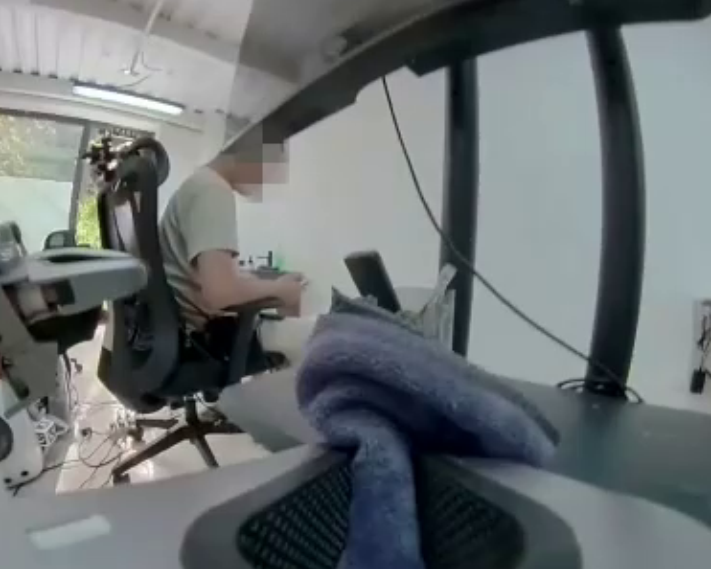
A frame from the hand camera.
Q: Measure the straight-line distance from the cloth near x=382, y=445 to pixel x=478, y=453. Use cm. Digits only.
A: 3.3
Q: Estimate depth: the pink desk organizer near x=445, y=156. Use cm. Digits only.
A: Not found
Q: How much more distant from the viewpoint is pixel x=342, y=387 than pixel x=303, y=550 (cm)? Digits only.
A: 3.1
